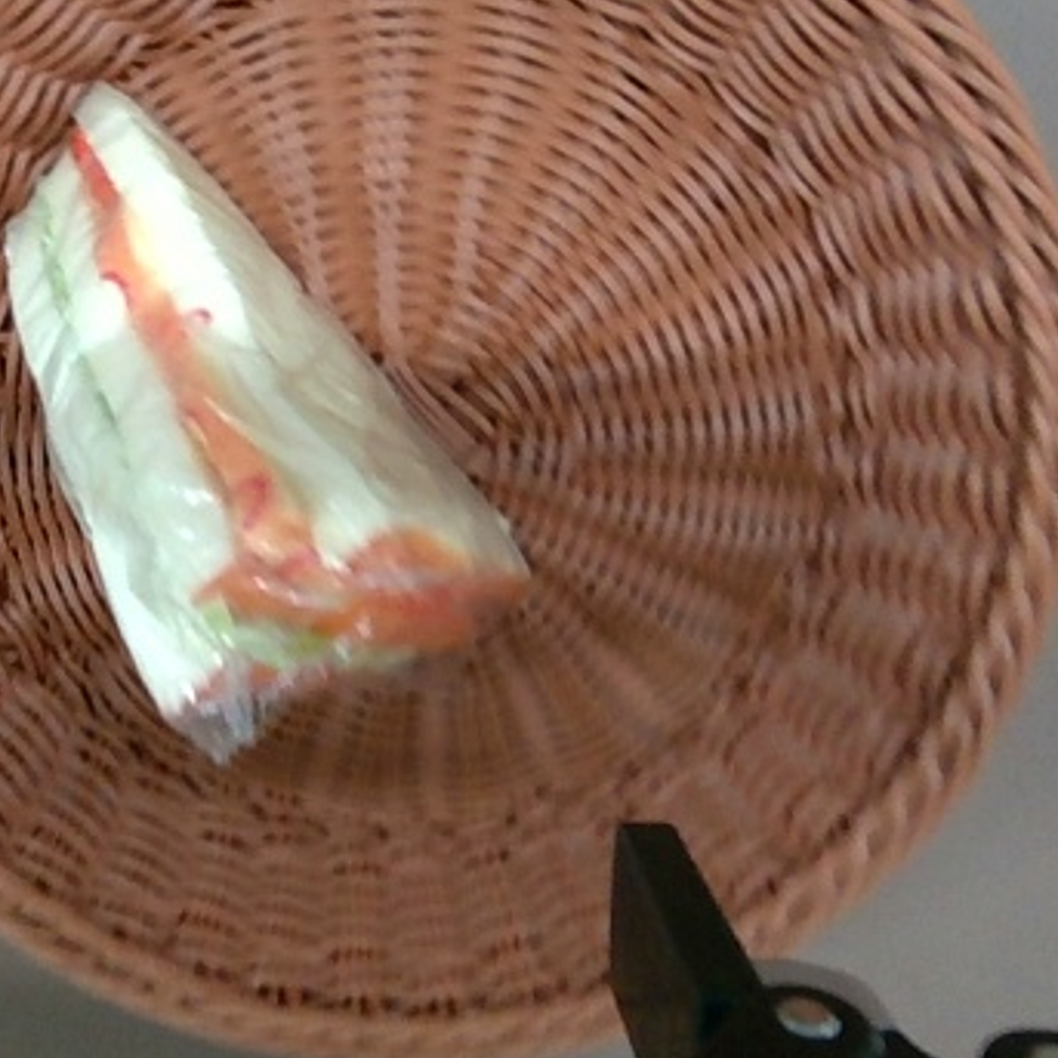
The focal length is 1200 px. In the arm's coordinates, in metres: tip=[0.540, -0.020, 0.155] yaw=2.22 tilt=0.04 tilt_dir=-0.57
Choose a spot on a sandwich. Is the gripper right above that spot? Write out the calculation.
Sandwich: at (242, 424)
Where the gripper would land: (335, 545)
Gap right in the picture ≈ -0.008 m
Gap up in the picture ≈ 0.050 m
Picture right, in the arm's axes = (cos(yaw), sin(yaw)) = (cos(2.22), sin(2.22)) = (-0.605, 0.797)
Picture up, in the arm's axes = (-sin(yaw), cos(yaw)) = (-0.797, -0.605)
Move = gap right · picture right + gap up · picture up = -0.008 · (-0.605, 0.797) + 0.050 · (-0.797, -0.605) = (-0.035, -0.037) m
New position = tip + move = (0.540, -0.020) + (-0.035, -0.037) = (0.505, -0.057) m
Distance to move = √((-0.035)² + (-0.037)²) = 0.051 m
Lined up (within 0.02 m)? 0.051 ≥ 0.02, so no
